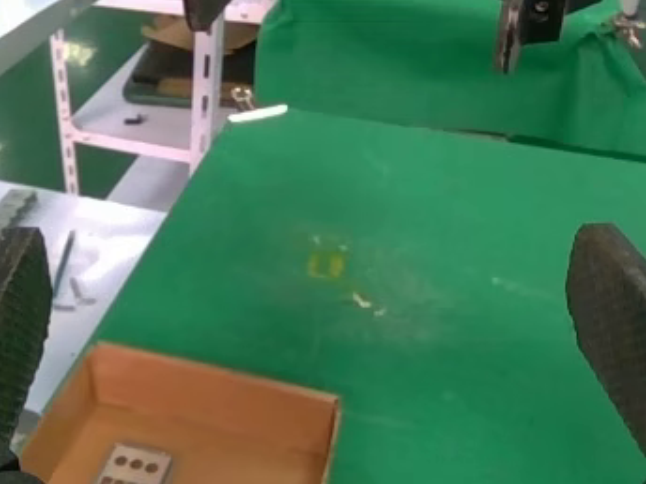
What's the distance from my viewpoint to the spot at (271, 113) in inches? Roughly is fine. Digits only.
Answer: 39
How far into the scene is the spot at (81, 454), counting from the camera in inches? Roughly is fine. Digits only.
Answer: 22
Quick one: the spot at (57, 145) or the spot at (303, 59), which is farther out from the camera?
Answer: spot at (57, 145)
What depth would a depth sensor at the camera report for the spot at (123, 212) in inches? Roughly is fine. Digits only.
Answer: 38
